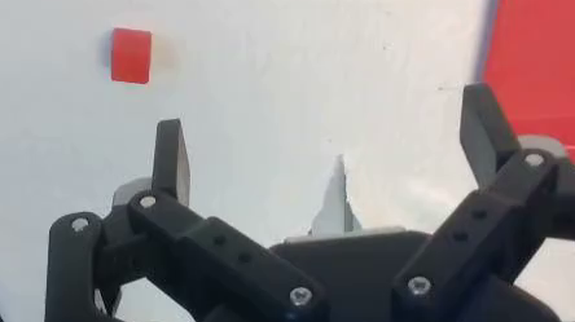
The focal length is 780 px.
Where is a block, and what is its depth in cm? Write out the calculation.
Location: (131, 44)
Edge pixels: (129, 81), (132, 30)
Size in pixels = √((132 − 129)² + (81 − 30)²) = 51 px
Physical size ≈ 3.9 cm
Distance from the camera = focal length × physical size / size in pixels = 780 × 3.9 / 51 = 59.6 cm
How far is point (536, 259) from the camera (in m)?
0.79
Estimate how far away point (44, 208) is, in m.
0.76
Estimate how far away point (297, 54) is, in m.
0.62
